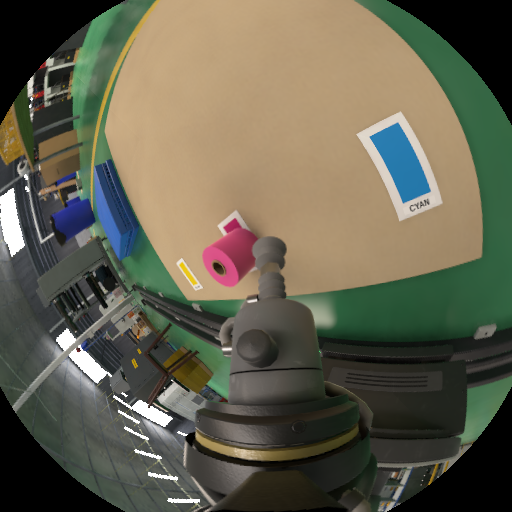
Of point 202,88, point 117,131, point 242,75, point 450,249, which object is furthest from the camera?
point 117,131

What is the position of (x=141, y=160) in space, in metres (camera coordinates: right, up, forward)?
(-0.355, 0.296, 0.397)

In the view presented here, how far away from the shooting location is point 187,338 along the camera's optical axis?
132.3 cm

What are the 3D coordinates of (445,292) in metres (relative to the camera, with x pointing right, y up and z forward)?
(0.305, -0.059, 0.153)

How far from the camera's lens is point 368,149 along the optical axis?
0.476 feet

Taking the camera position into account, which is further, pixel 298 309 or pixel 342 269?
pixel 342 269

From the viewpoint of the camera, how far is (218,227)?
0.352 m

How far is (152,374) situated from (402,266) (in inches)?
107.35

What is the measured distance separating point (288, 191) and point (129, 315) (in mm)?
4043

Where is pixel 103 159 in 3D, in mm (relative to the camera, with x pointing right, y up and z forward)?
(-911, 576, 629)

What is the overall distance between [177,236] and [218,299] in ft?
0.758

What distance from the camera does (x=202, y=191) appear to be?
1.071ft

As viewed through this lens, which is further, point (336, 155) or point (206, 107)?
point (206, 107)

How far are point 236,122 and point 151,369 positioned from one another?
2790 mm

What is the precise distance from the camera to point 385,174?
149mm

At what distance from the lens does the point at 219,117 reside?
0.219 meters

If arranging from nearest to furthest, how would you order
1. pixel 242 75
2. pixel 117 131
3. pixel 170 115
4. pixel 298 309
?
1. pixel 298 309
2. pixel 242 75
3. pixel 170 115
4. pixel 117 131

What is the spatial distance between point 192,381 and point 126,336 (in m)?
13.142

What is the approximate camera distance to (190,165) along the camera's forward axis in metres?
0.307

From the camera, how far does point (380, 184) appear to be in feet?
0.523

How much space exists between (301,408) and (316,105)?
0.858 feet

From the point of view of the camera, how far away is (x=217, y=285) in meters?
0.481
